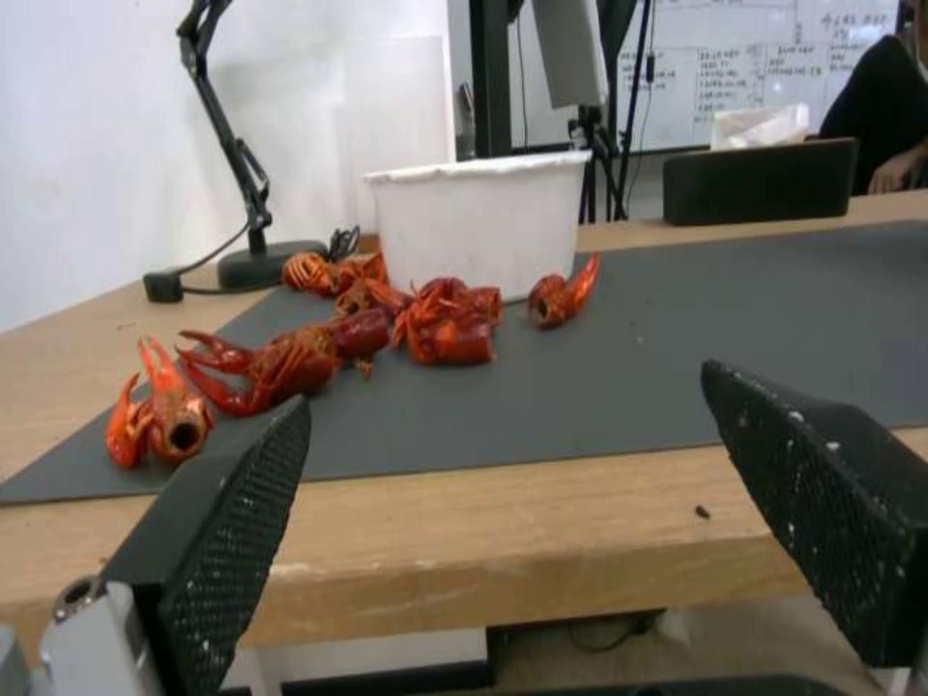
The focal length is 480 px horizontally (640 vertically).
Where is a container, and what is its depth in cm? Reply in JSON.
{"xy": [478, 220], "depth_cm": 38.1}
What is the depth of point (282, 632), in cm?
16.8
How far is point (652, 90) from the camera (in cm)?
237.3
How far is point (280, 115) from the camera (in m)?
0.74
